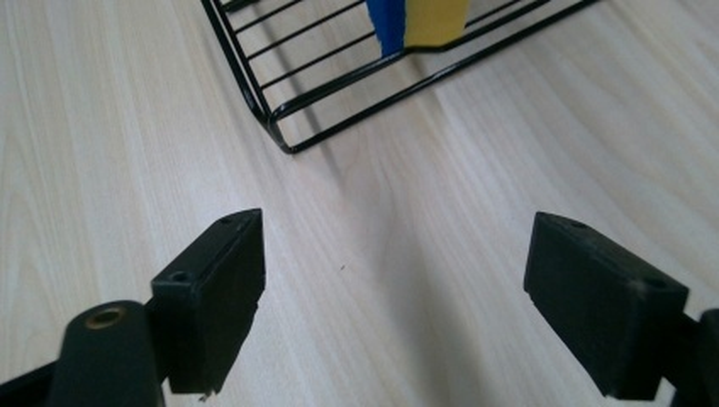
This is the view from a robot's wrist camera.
point-to-point distance the surface at [129, 250]–the surface at [138, 107] (centimetres) = 8.4
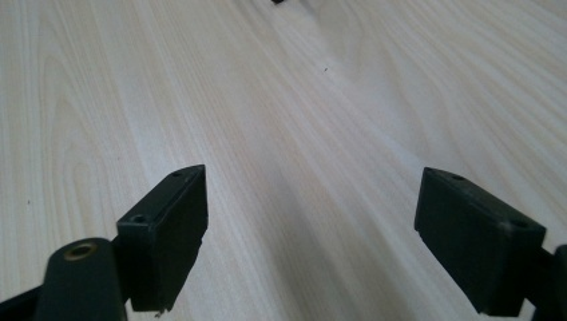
point-to-point distance the surface at [175, 99]–the surface at [423, 54] (centimetres) = 14.6
